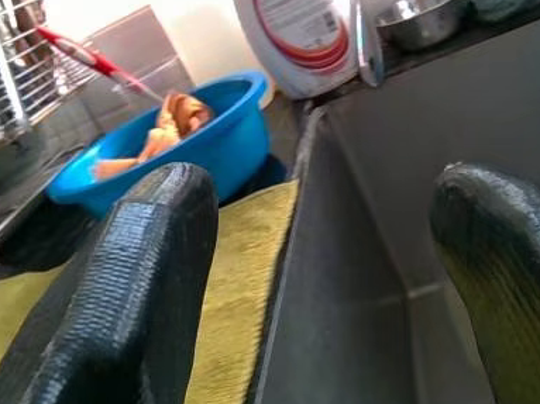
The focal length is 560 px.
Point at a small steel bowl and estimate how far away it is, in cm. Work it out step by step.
Pixel: (425, 17)
Edges: (382, 36), (468, 1)
Apparent size = √((468 - 382)² + (36 - 1)²) = 93 px
True size ≈ 7.4 cm
Depth = focal length × true size / apparent size = 560 × 7.4 / 93 = 44.6 cm
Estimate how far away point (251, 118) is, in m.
0.38
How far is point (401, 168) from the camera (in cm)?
50.4
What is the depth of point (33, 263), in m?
0.43
